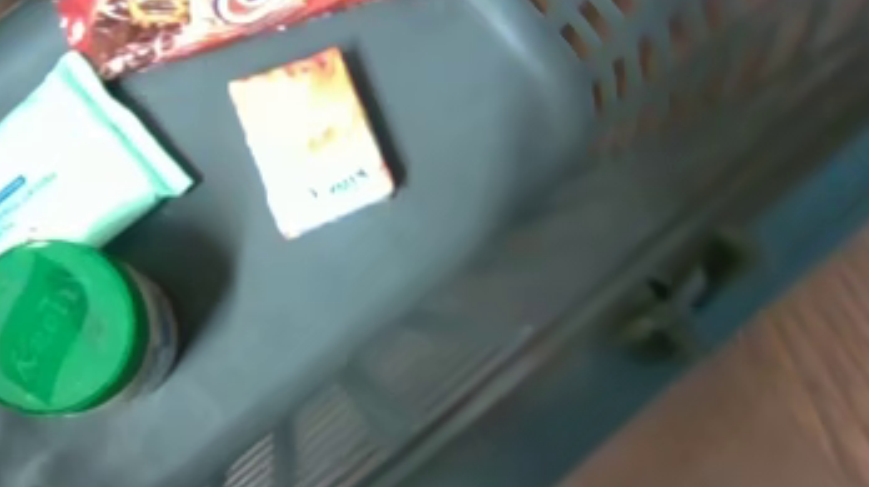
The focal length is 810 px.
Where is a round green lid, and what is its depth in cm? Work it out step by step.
Pixel: (56, 313)
Edges: (53, 243), (53, 413)
Size in the image = 413 − 243 = 170 px
True size ≈ 6.3 cm
Distance from the camera = focal length × true size ÷ size in the image = 810 × 6.3 ÷ 170 = 30.0 cm
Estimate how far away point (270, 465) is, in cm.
28.8
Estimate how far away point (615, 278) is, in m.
0.148
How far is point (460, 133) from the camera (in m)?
0.394
